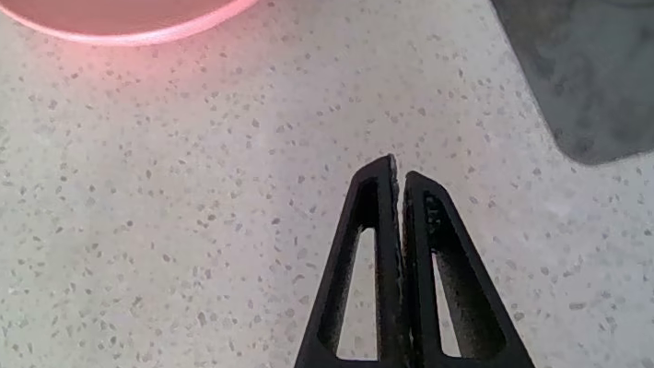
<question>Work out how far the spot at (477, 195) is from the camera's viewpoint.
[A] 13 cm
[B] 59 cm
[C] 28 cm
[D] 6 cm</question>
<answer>C</answer>
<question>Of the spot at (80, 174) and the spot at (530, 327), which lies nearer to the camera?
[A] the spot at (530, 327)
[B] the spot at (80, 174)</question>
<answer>A</answer>
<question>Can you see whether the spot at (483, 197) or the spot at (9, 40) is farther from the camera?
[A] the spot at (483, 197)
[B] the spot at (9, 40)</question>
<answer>B</answer>
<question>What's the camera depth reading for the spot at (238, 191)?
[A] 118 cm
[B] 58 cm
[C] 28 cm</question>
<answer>C</answer>
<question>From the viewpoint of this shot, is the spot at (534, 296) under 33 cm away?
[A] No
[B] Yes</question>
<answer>B</answer>
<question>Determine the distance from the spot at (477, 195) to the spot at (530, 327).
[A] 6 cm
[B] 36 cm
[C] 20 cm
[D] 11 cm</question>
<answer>A</answer>
